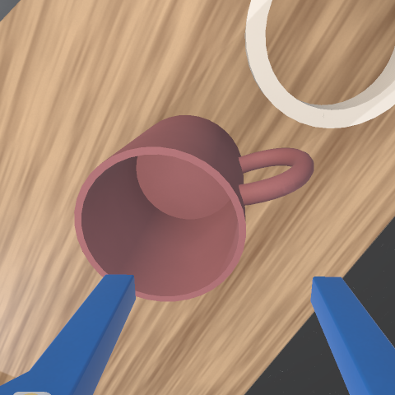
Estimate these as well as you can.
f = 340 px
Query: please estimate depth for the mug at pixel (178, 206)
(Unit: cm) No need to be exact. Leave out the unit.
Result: 23
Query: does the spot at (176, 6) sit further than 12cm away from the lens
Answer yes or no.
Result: Yes
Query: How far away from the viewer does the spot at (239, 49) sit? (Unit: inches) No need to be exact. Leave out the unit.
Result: 8
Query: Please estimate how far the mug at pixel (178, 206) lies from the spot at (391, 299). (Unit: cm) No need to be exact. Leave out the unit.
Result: 132
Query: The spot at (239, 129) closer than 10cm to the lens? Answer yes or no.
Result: No
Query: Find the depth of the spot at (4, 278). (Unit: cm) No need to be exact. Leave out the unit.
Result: 27
